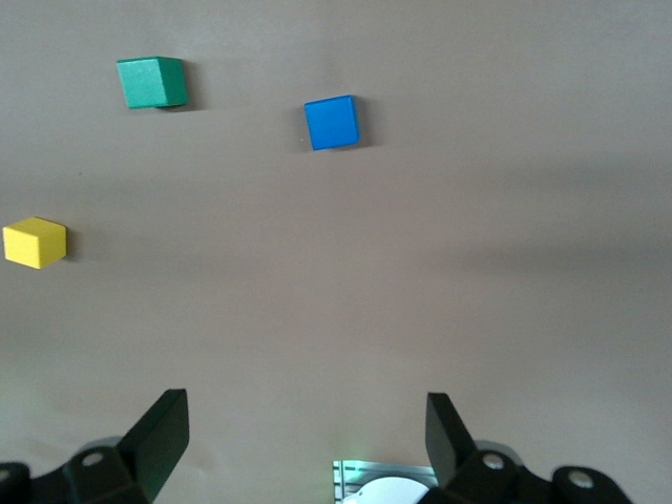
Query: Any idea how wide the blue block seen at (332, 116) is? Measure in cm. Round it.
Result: 5
